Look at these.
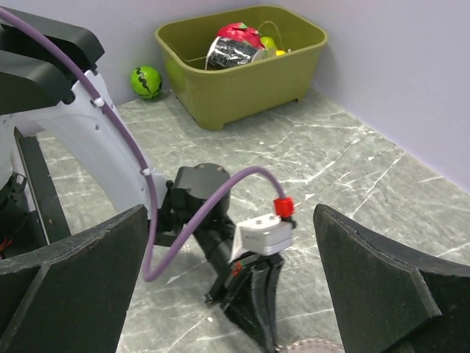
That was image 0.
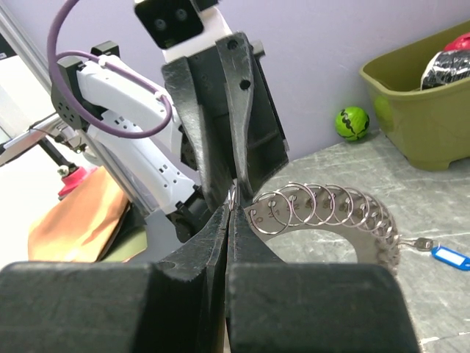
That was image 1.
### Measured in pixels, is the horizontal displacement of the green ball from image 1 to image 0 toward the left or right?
left

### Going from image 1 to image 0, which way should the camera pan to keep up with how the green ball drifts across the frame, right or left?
left

